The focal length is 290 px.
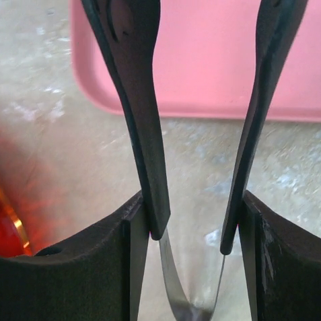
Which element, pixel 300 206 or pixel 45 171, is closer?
pixel 300 206

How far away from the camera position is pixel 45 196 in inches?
9.01

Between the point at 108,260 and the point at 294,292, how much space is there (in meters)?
0.047

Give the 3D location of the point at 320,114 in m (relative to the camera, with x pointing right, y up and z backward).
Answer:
(0.105, 0.031, -0.181)

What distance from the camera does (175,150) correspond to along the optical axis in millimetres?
205

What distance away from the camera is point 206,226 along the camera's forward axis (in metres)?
0.210

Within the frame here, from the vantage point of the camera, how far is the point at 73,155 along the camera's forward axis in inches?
8.64

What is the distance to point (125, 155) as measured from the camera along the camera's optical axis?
212mm

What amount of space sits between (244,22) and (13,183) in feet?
0.653

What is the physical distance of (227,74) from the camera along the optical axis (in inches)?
7.40

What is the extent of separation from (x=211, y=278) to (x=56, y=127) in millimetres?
159

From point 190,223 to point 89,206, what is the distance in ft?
0.249

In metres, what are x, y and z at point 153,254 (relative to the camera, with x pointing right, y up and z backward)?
(-0.005, -0.071, -0.222)

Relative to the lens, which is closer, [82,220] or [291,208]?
[291,208]

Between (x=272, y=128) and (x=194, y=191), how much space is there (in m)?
0.070

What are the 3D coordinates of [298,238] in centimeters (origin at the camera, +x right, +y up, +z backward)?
(4.0, -2.3, -8.1)

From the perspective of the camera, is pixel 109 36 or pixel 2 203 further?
pixel 2 203

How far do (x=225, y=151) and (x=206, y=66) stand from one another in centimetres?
5.8

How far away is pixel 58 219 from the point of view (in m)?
0.230

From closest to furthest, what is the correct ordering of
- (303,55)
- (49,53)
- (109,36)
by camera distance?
(109,36), (303,55), (49,53)

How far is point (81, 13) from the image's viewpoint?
0.648ft

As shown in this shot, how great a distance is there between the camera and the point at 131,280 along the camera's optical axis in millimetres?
103

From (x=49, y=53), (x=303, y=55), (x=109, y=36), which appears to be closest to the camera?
(x=109, y=36)
